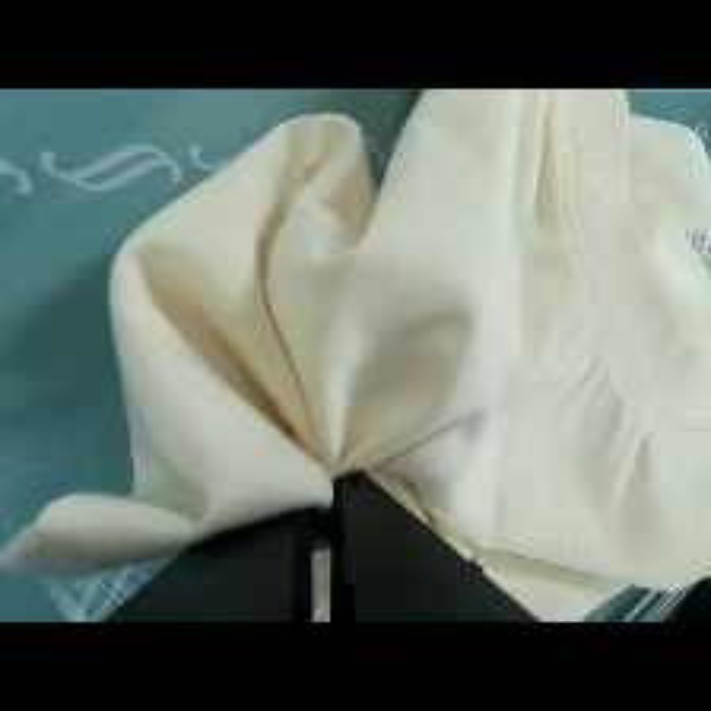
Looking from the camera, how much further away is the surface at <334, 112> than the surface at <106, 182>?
~4.0 cm.

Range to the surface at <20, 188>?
~15.2 cm.

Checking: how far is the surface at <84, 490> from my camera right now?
~18.2 cm.

